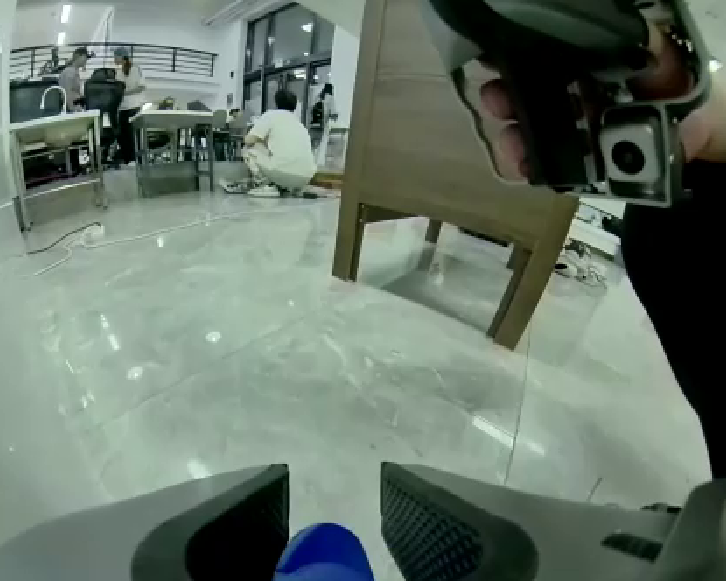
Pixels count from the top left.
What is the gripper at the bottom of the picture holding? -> Nothing, its jaws are open
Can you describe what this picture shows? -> A wide-angle view from an open gripper over a shiny pale floor shows a brown wooden piece of furniture, a hand holding a device with a camera, and several people near tables in the background.
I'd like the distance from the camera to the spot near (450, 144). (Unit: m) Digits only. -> 0.480
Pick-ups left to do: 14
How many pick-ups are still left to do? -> 14 pick-ups
